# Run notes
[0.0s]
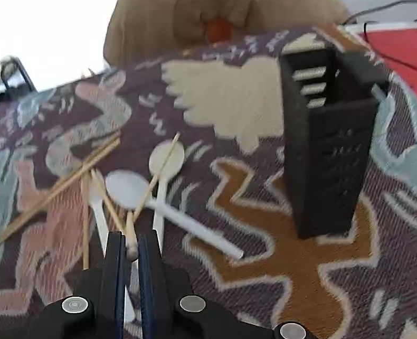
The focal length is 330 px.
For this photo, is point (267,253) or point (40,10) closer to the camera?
Point (267,253)

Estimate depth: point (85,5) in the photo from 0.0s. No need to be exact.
152cm

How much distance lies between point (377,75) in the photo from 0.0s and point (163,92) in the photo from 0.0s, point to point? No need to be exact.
33cm

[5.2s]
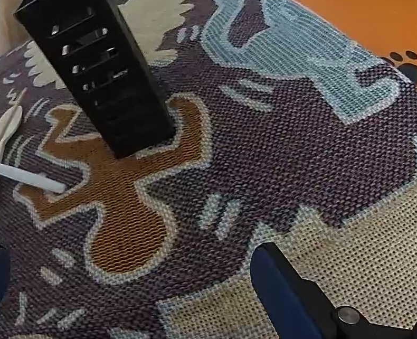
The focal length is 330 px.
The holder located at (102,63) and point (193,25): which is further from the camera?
Point (193,25)

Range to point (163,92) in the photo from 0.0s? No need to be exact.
45cm

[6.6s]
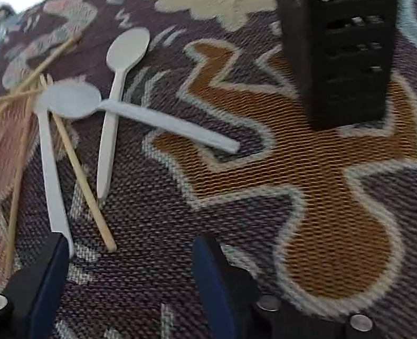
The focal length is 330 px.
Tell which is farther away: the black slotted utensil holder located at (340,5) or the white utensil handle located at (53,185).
The white utensil handle

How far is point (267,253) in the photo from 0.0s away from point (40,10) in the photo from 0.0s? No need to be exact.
184cm

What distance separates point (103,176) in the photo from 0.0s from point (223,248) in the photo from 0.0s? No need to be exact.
17cm

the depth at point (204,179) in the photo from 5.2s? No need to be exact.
19cm

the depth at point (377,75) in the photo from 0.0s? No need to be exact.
18cm

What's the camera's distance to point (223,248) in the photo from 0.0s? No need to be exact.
26cm

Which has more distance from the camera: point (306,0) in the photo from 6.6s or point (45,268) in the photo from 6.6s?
Point (306,0) in the photo from 6.6s

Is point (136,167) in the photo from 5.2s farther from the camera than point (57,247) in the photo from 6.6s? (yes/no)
Yes

